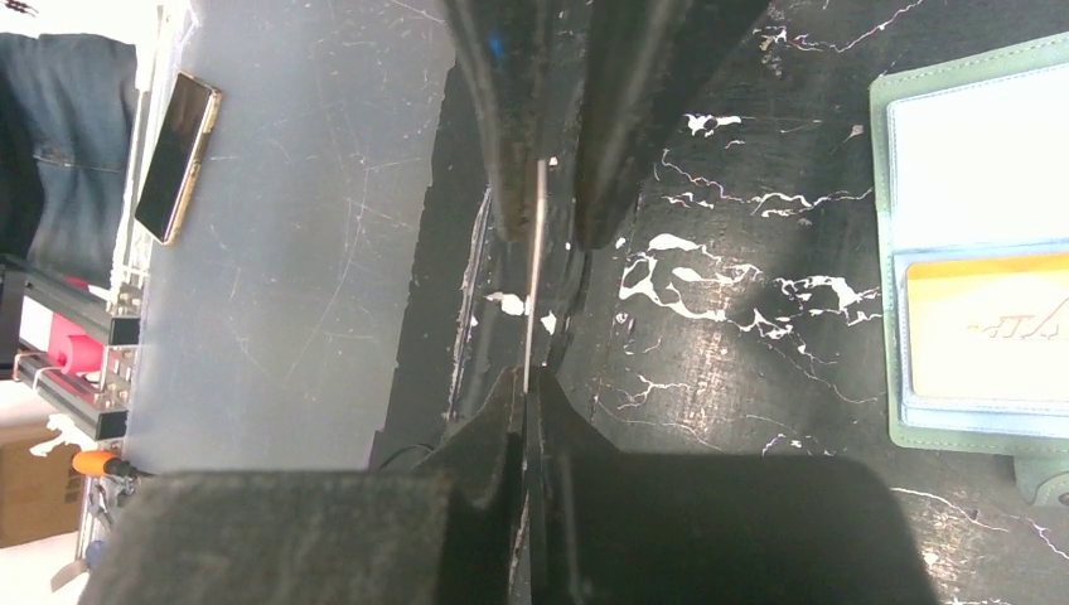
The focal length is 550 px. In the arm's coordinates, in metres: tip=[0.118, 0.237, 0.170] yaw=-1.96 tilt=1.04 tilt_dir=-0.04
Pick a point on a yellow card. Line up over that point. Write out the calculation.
Yellow card: at (988, 305)
Where the gripper would land: (677, 361)
Offset right in the image ≈ 0.127 m
Offset up in the image ≈ 0.023 m
Image right, in the arm's axes = (cos(yaw), sin(yaw)) = (cos(-1.96), sin(-1.96)) = (-0.379, -0.925)
Image up, in the arm's axes = (-sin(yaw), cos(yaw)) = (0.925, -0.379)
Move = offset right * image right + offset up * image up = 0.127 * (-0.379, -0.925) + 0.023 * (0.925, -0.379) = (-0.027, -0.126) m
Target = tip + move = (0.118, 0.237) + (-0.027, -0.126) = (0.091, 0.111) m
Length of the move = sqrt((-0.027)^2 + (-0.126)^2) = 0.129 m
Lined up to begin with (within 0.02 m)? 0.129 >= 0.02, so no
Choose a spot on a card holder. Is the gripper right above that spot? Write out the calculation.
Card holder: at (970, 122)
Where the gripper would land: (677, 361)
Offset right in the image ≈ 0.124 m
Offset up in the image ≈ 0.094 m
Image right, in the arm's axes = (cos(yaw), sin(yaw)) = (cos(-1.96), sin(-1.96)) = (-0.379, -0.925)
Image up, in the arm's axes = (-sin(yaw), cos(yaw)) = (0.925, -0.379)
Move = offset right * image right + offset up * image up = 0.124 * (-0.379, -0.925) + 0.094 * (0.925, -0.379) = (0.040, -0.150) m
Target = tip + move = (0.118, 0.237) + (0.040, -0.150) = (0.158, 0.087) m
Length of the move = sqrt(0.040^2 + (-0.150)^2) = 0.155 m
Lined up (within 0.02 m)? 0.155 >= 0.02, so no
